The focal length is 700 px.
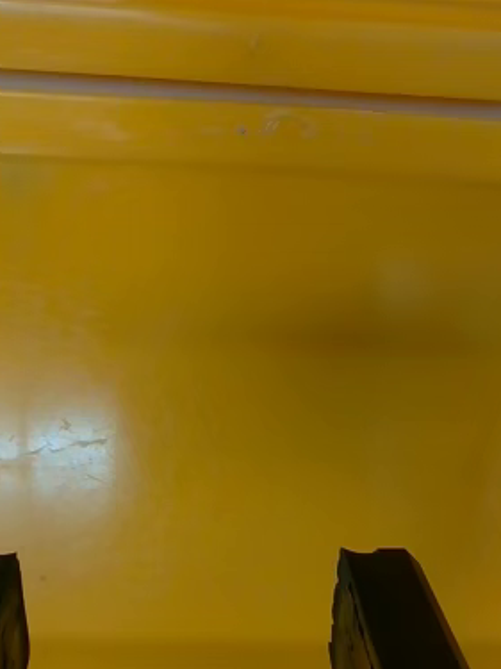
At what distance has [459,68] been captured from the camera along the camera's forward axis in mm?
151

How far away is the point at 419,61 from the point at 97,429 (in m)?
0.175

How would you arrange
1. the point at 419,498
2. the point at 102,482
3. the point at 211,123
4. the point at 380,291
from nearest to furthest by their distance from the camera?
the point at 211,123 < the point at 380,291 < the point at 102,482 < the point at 419,498

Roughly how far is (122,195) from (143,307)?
4.1cm

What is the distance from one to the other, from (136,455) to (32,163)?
0.118m

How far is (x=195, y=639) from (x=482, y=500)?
135 mm

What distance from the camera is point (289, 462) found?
281mm

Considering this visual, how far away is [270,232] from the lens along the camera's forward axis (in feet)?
0.768

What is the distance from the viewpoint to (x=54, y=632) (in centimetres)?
30.9

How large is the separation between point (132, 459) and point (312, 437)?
6.9 cm

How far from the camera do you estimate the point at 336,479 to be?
0.287 m

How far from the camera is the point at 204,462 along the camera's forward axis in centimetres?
27.6

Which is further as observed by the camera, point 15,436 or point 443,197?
point 15,436

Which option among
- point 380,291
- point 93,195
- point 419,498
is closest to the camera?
point 93,195

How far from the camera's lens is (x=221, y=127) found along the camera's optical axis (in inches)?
5.96

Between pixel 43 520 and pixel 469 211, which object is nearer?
pixel 469 211

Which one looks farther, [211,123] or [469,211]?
[469,211]

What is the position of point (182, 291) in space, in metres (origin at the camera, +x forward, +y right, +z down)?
(0.240, -0.023, -0.015)

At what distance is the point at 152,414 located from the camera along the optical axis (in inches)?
10.35

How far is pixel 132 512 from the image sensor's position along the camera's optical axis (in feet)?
0.931

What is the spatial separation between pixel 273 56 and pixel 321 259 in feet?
0.337

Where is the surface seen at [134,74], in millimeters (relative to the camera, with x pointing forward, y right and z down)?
(144, -25, -56)

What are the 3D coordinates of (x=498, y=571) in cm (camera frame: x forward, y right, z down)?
(32.1, 10.4, 9.9)
